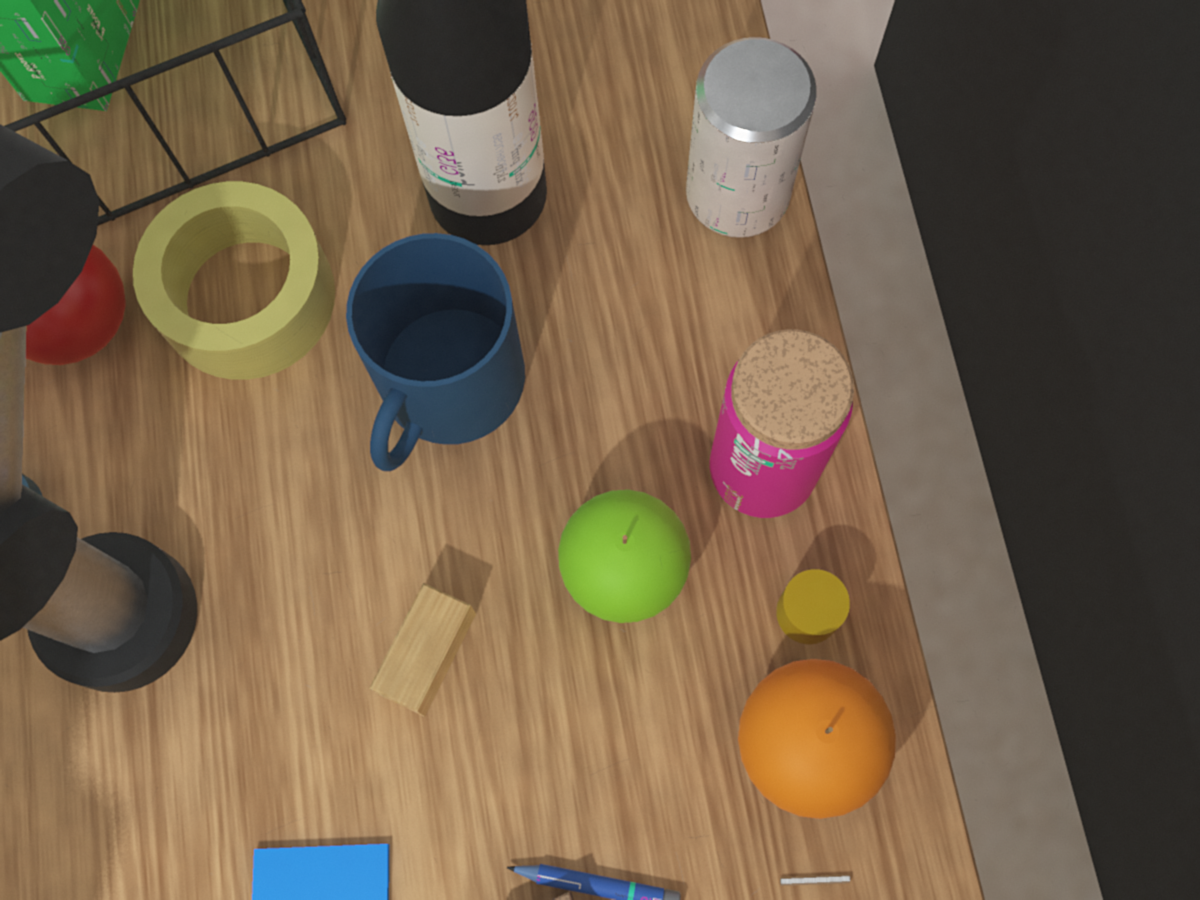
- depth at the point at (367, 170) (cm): 83.6
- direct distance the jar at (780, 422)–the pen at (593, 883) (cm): 26.9
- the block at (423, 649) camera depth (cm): 71.3
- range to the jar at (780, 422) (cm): 62.9
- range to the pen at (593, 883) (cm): 69.6
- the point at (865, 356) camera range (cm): 148.4
